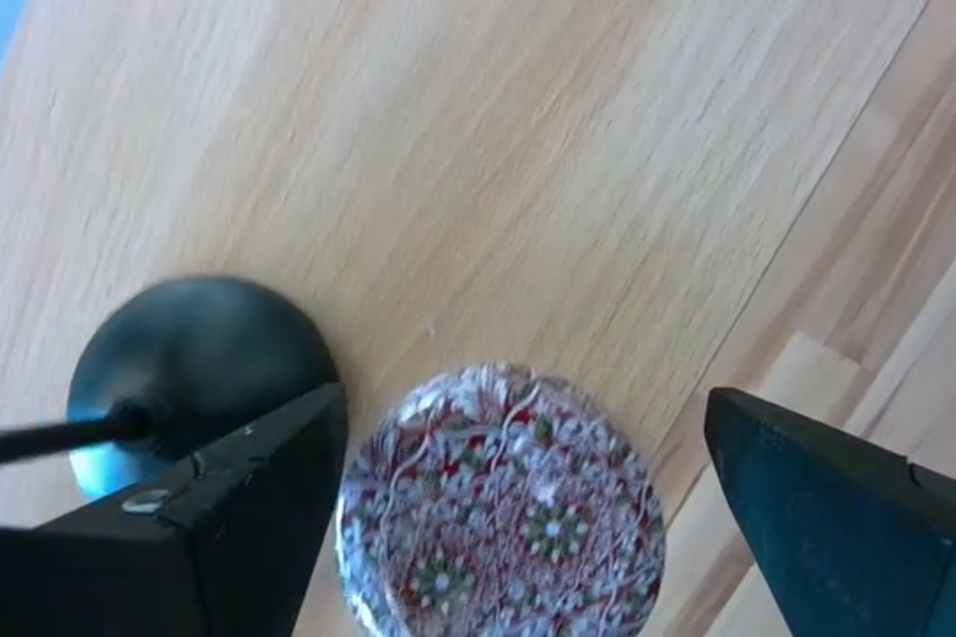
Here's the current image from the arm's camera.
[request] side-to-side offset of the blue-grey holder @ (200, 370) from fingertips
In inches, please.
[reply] left: 3.0 inches
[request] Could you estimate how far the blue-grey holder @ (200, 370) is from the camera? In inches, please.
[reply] about 5.4 inches
